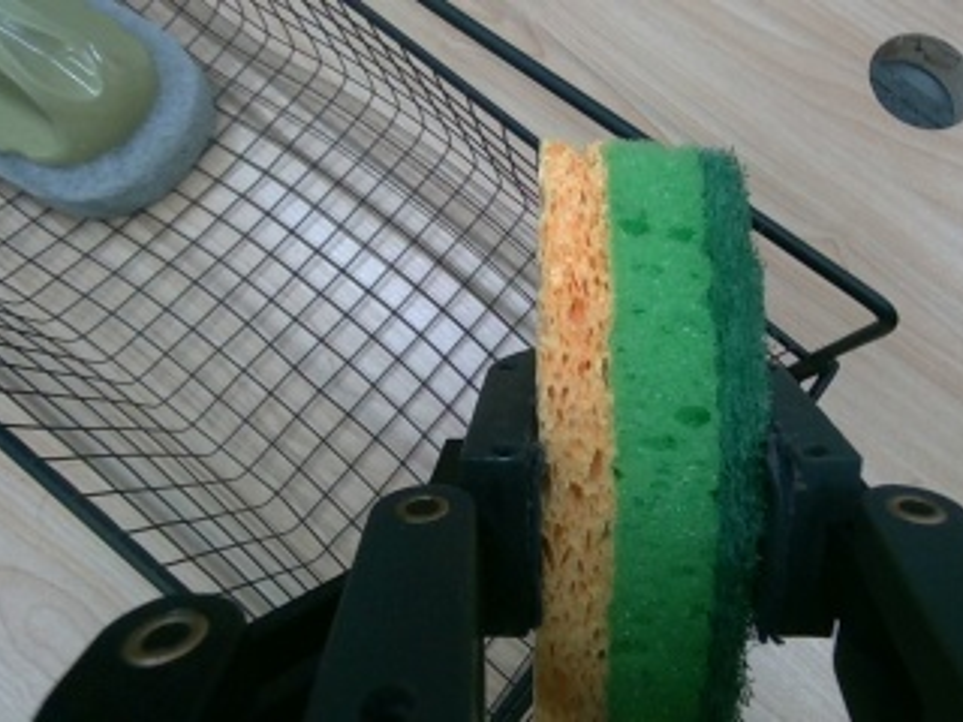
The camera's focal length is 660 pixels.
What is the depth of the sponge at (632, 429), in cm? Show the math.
Real size: about 2.7 cm
Edge pixels: (538, 429), (761, 431)
Apparent size = sqrt((761 - 538)^2 + (431 - 429)^2) = 223 px
Distance = focal length * real size / apparent size = 660 * 2.7 / 223 = 8.0 cm
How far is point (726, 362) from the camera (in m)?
0.079
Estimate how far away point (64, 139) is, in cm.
22.2
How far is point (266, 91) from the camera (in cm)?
26.4
